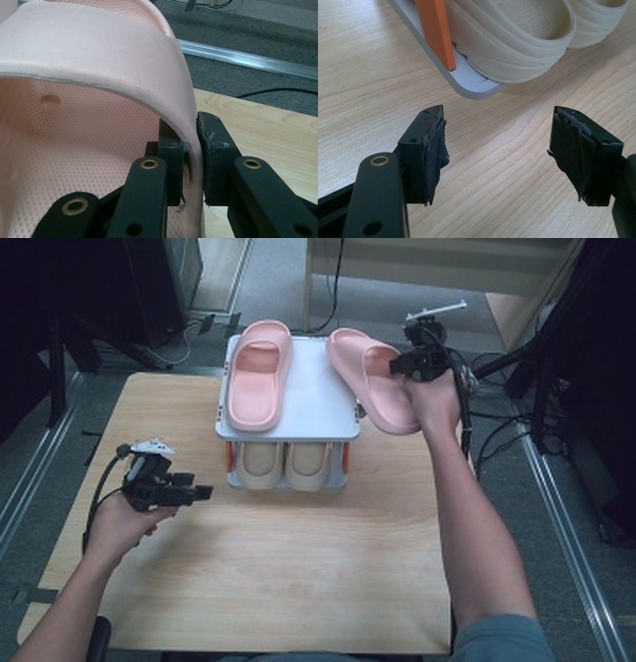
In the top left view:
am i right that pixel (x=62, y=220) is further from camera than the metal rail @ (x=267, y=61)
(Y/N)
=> N
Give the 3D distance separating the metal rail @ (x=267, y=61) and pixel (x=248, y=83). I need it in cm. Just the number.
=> 18.2
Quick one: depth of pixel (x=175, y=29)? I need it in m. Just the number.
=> 1.320
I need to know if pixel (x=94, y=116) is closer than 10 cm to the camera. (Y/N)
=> N
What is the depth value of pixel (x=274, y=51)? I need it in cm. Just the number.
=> 117.3
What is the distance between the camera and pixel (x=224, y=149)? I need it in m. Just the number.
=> 0.075
